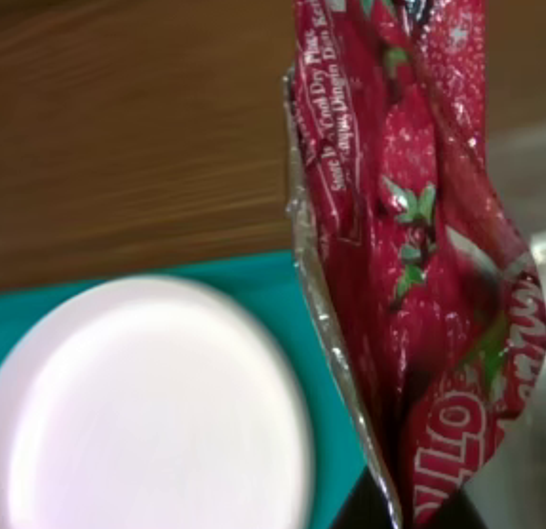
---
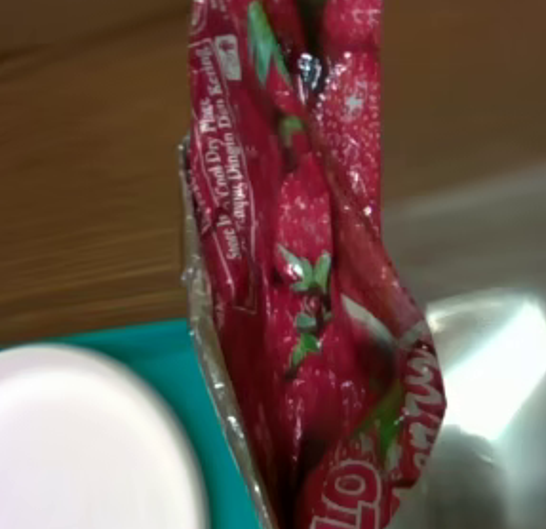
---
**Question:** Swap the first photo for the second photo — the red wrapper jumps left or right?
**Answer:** left

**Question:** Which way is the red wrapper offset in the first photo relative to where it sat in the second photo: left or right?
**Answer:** right

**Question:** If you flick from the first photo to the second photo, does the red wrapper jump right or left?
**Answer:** left

